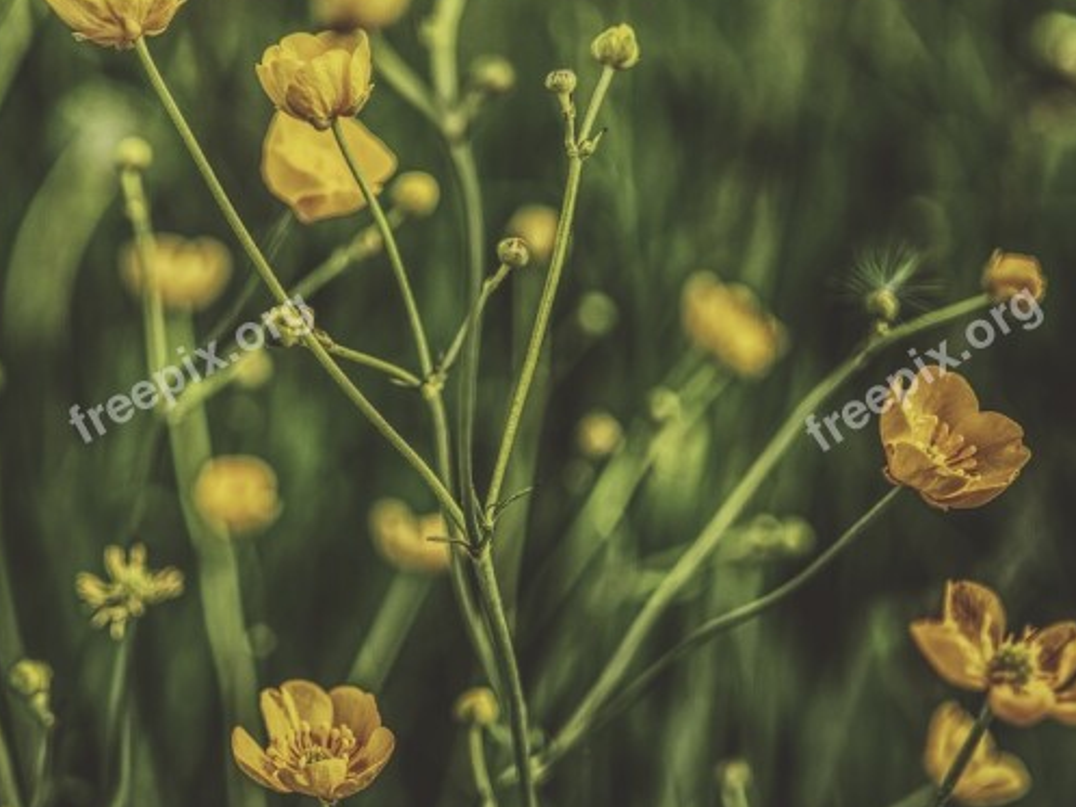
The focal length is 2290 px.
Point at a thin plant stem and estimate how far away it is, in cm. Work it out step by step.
Pixel: (735, 509)
Edge pixels: (553, 747), (973, 297)
Size in pixels = √((973 − 553)² + (747 − 297)²) = 616 px
Physical size ≈ 8.7 cm
Depth = focal length × physical size ÷ size in pixels = 2290 × 8.7 ÷ 616 = 32.3 cm
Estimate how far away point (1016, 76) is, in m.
0.469
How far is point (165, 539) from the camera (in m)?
0.411
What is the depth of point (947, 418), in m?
0.289
